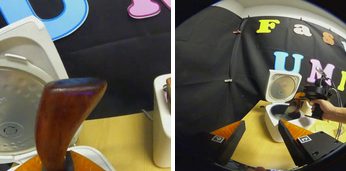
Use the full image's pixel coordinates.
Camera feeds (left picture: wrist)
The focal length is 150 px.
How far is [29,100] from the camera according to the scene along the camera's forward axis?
17.9cm

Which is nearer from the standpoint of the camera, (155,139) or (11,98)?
(11,98)

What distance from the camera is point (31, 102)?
18.1cm

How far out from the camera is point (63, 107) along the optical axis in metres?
0.066

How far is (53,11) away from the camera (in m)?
0.400

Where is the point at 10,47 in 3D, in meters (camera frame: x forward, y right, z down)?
(0.134, -0.077, -0.046)

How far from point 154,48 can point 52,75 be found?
433mm

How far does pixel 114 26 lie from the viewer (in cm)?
43.5

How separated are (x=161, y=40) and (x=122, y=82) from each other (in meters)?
0.229

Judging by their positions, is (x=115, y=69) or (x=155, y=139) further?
(x=115, y=69)

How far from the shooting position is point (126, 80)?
0.532m

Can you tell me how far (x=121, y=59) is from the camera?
49.2 centimetres

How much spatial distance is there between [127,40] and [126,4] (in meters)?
0.140

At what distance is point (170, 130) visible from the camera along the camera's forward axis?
218 mm

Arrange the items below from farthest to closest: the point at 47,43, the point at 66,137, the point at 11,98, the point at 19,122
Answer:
the point at 19,122
the point at 11,98
the point at 47,43
the point at 66,137

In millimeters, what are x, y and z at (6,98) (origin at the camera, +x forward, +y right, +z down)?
(166, -99, 20)

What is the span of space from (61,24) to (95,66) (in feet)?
0.636
